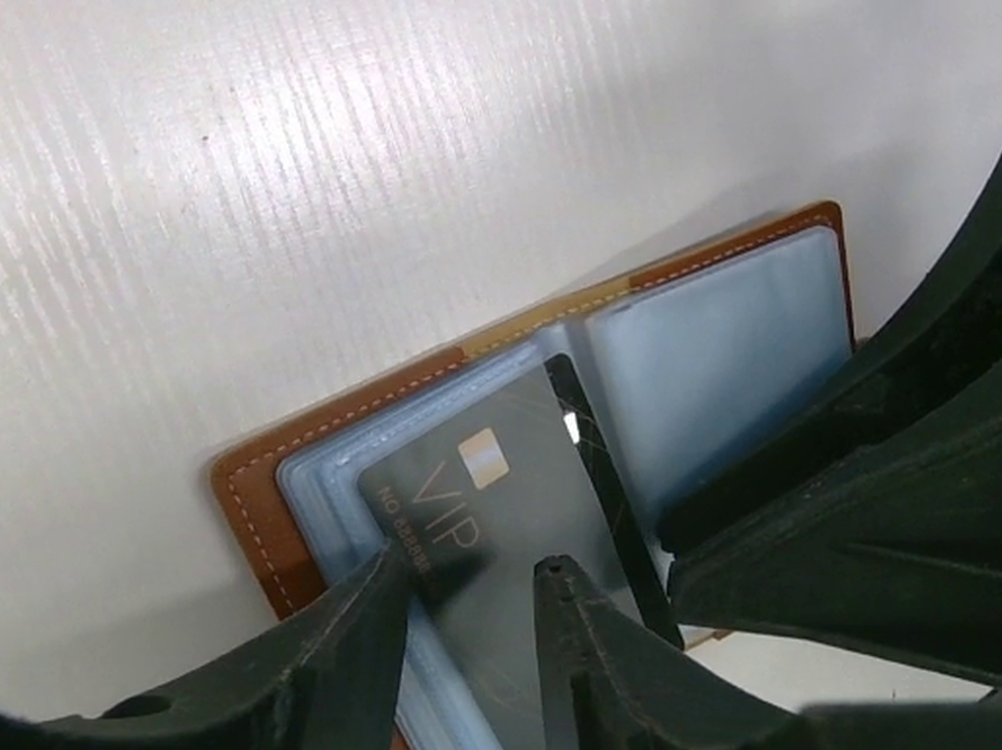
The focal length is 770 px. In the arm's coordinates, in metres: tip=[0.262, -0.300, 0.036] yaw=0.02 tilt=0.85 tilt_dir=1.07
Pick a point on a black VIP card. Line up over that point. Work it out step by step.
Black VIP card: pixel (511, 486)
Spot straight below the gripper: (439, 561)
Gap right in the picture ≈ 0.016 m
Gap up in the picture ≈ 0.015 m
Picture right, in the arm's axes = (cos(yaw), sin(yaw)) = (cos(0.02), sin(0.02)) = (1.000, 0.020)
Picture up, in the arm's axes = (-sin(yaw), cos(yaw)) = (-0.020, 1.000)
Move = gap right × picture right + gap up × picture up = 0.016 × (1.000, 0.020) + 0.015 × (-0.020, 1.000) = (0.016, 0.015) m
New position = tip + move = (0.262, -0.300) + (0.016, 0.015) = (0.278, -0.285) m
Length of the move = √(0.016² + 0.015²) = 0.022 m
Already lined up (within 0.02 m)? 0.022 ≥ 0.02, so no
